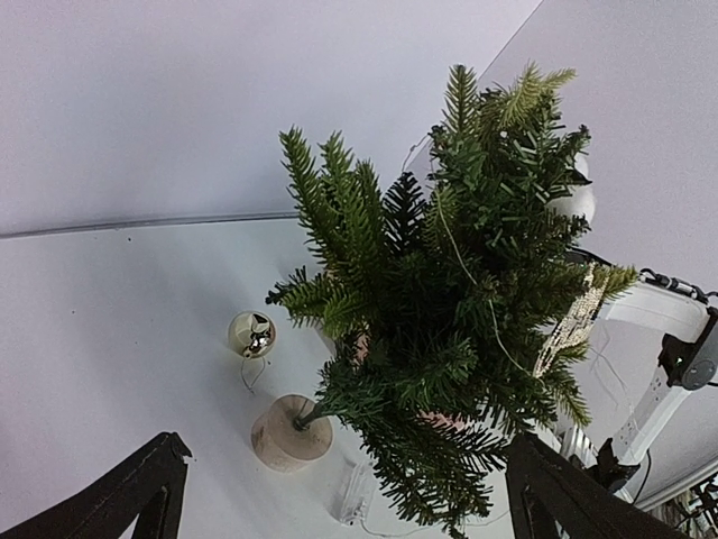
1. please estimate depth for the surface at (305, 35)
433 millimetres
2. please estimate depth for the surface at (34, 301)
313 millimetres
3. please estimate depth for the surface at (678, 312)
372 millimetres
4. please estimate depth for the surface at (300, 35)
429 millimetres
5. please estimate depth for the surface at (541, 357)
153 millimetres
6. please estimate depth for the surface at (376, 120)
682 millimetres
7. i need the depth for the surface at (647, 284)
386 millimetres
